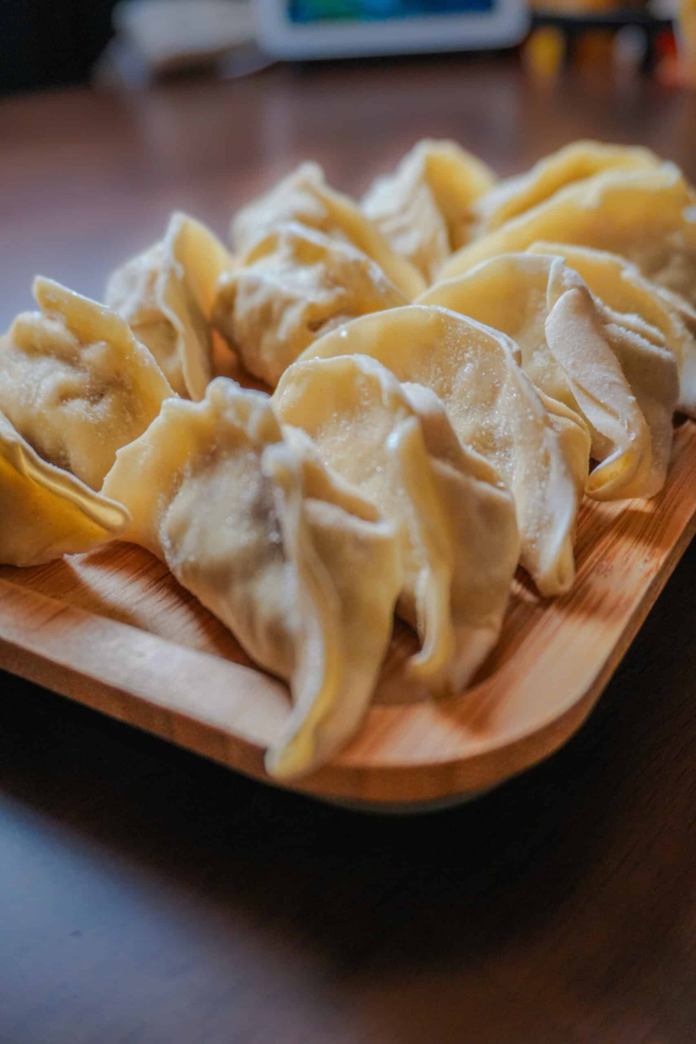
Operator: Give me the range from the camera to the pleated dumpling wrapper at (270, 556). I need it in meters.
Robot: 0.284
